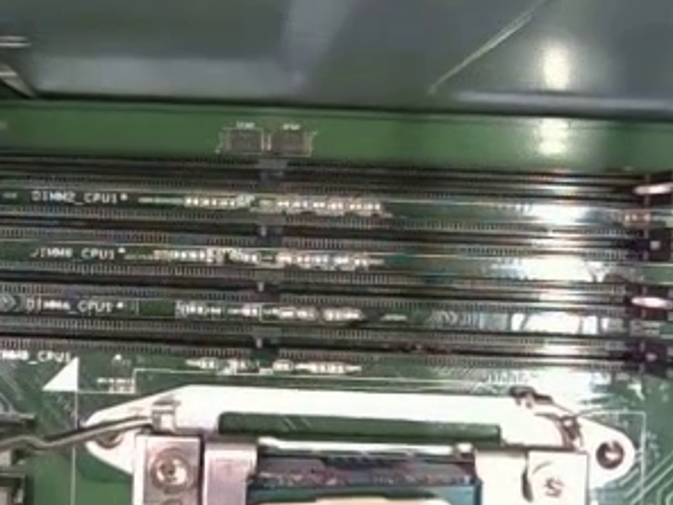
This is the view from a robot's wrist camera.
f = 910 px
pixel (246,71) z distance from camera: 15.1cm.
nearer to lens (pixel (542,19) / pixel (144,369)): Pixel (542,19).
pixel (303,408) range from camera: 17.2cm.
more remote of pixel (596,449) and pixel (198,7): Pixel (596,449).
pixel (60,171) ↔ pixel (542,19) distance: 9.2cm.
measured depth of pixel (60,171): 16.5cm.
